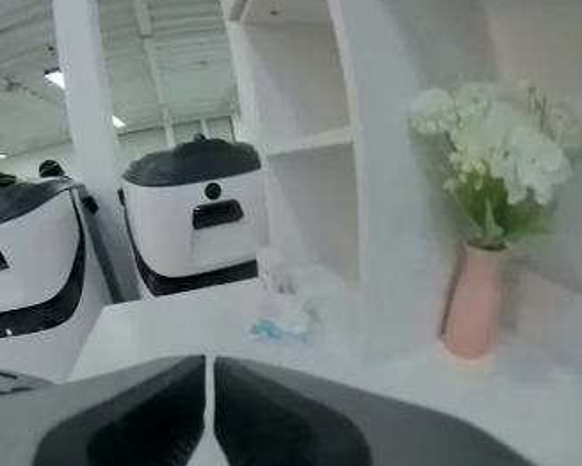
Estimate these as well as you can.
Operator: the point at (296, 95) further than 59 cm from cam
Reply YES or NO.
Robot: NO
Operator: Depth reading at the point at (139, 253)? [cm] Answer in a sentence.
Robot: The estimated depth of the point at (139, 253) from the camera is 78.8 cm.
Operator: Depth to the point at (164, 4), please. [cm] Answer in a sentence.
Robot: By my estimate, the point at (164, 4) is 168.5 cm from the camera.
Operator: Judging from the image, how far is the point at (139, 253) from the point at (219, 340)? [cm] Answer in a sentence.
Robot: The distance of the point at (139, 253) from the point at (219, 340) is about 59.6 cm.
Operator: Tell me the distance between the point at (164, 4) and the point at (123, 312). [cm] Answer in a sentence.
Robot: The straight-line distance between the point at (164, 4) and the point at (123, 312) is 256.9 cm.
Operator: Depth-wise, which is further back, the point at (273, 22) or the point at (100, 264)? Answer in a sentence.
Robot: Between the point at (100, 264) and the point at (273, 22), the one that lies farther from the camera is the point at (100, 264).
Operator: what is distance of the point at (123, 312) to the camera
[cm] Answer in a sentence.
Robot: The estimated depth of the point at (123, 312) from the camera is 42.1 cm.
